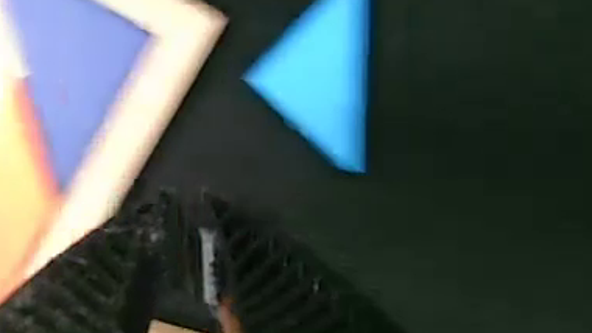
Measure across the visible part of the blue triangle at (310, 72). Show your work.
Physical size ≈ 3.0 cm
Endpoints: (248, 71), (366, 74)
Apparent size = √((366 − 248)² + (74 − 71)²) = 118 px
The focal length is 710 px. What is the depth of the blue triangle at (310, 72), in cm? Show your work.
Distance from the camera = focal length × physical size ÷ apparent size = 710 × 3.0 ÷ 118 = 18.1 cm
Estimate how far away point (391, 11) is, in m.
0.18
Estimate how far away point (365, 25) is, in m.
0.18
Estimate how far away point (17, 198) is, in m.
0.18
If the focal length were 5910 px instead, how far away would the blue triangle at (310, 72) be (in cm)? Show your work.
Distance from the camera = focal length × physical size ÷ apparent size = 5910 × 3.0 ÷ 118 = 150.3 cm
